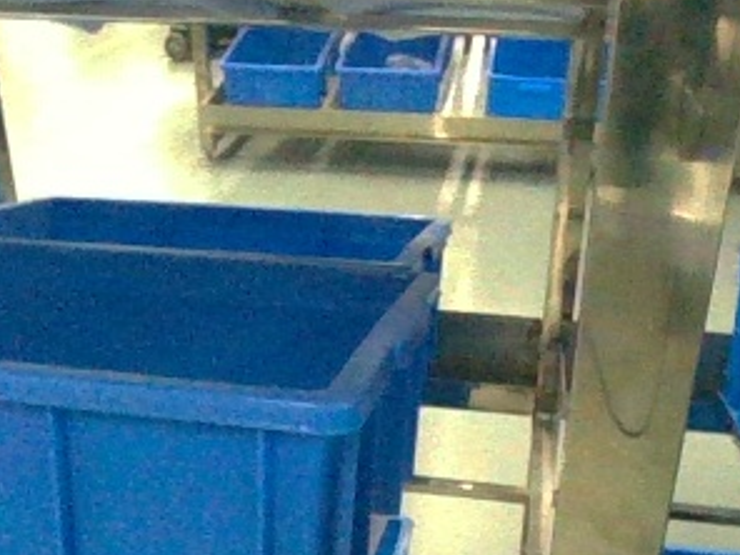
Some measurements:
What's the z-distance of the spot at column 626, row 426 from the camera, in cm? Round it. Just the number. 32
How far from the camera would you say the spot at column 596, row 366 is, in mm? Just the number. 317
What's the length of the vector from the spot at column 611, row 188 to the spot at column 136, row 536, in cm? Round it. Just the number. 29
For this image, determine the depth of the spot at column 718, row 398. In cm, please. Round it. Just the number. 100
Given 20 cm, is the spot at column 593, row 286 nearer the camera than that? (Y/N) N
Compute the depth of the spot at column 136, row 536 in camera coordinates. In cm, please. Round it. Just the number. 47
